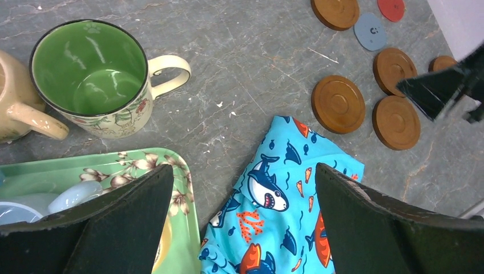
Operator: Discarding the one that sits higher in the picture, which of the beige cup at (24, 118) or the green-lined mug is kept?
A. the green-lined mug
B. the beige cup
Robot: B.
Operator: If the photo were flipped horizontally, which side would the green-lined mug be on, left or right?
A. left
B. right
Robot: B.
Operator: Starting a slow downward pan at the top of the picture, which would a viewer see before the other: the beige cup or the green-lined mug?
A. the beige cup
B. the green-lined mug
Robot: B.
